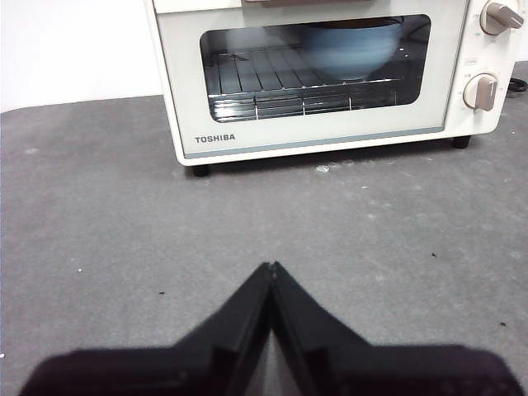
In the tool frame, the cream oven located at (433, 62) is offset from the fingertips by 161 millimetres right, 67 millimetres up and 292 millimetres forward.
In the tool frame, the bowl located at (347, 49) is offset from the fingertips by 73 millimetres right, 78 millimetres up and 280 millimetres forward.
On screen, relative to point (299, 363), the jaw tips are higher.
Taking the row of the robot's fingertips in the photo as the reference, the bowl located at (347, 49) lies above it.
